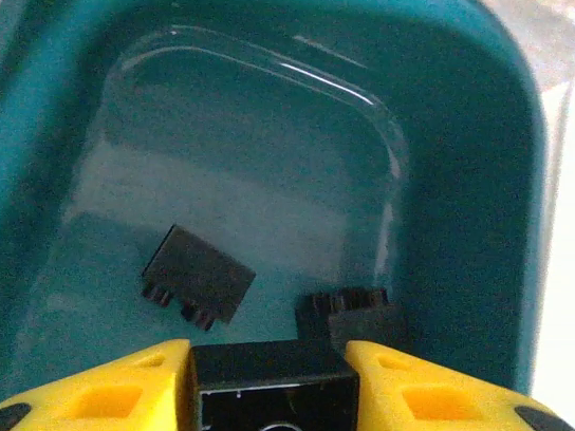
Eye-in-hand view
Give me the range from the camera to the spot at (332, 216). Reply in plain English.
The camera is 7.2 inches from the spot at (332, 216).

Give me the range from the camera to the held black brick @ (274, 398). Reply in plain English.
The camera is 2.9 inches from the held black brick @ (274, 398).

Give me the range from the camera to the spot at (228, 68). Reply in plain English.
The camera is 6.8 inches from the spot at (228, 68).

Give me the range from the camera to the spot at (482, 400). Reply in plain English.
The camera is 2.7 inches from the spot at (482, 400).

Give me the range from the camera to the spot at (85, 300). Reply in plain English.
The camera is 5.8 inches from the spot at (85, 300).

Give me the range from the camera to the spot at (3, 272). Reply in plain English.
The camera is 4.7 inches from the spot at (3, 272).

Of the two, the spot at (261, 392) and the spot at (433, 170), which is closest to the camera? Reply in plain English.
The spot at (261, 392) sits closer.

